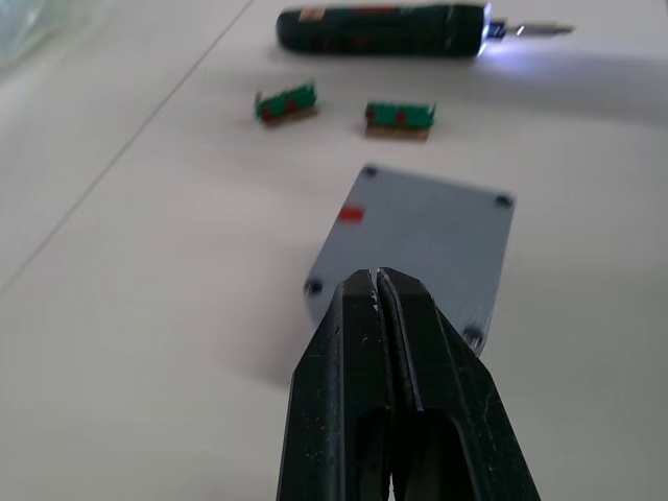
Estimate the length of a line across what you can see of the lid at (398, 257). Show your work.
True size ~ 7.1 cm
Edge pixels: (324, 242), (500, 278)
Size in pixels = sqrt((500 - 324)**2 + (278 - 242)**2) = 180 px
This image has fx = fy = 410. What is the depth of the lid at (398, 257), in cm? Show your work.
Distance from the camera = focal length * true size / size in pixels = 410 * 7.1 / 180 = 16.2 cm
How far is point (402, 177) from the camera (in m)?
0.19
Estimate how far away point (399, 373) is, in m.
0.06
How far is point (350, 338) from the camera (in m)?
0.07
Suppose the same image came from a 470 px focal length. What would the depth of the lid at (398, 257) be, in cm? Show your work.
Distance from the camera = focal length * true size / size in pixels = 470 * 7.1 / 180 = 18.5 cm
